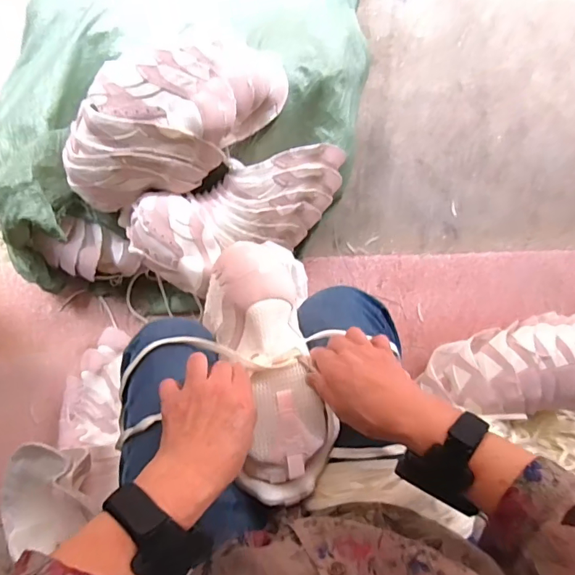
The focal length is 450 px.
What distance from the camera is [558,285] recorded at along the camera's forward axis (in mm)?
1005

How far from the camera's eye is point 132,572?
27.9 cm

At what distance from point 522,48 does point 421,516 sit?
1323mm

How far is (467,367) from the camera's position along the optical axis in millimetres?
791

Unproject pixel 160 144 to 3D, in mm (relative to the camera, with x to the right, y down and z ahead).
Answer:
(-197, -221, 711)

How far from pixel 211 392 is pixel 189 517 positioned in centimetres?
9.6

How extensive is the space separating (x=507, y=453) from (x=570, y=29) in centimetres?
140.5

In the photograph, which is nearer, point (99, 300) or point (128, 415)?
point (128, 415)

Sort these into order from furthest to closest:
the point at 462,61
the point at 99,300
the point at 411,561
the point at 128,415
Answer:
the point at 462,61 → the point at 99,300 → the point at 128,415 → the point at 411,561

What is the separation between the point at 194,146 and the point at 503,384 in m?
0.656

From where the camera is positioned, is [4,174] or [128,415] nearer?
[128,415]

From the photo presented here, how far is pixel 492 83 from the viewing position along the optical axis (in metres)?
1.193

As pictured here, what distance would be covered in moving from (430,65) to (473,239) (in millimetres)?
509

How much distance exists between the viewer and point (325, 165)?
2.620ft

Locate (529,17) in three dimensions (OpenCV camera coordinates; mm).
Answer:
(685, -762, 1291)

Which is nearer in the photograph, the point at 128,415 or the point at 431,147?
the point at 128,415

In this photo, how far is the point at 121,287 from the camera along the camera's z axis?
3.031 ft

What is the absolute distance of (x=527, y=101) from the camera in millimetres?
1178

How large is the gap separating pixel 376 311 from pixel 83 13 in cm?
79.0

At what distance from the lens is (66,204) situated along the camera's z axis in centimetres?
80.6

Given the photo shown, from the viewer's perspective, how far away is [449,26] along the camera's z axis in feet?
4.107

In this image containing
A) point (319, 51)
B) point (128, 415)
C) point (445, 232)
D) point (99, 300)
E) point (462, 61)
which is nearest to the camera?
point (128, 415)

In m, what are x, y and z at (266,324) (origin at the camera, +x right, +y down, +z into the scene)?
(-0.020, 0.037, 0.439)
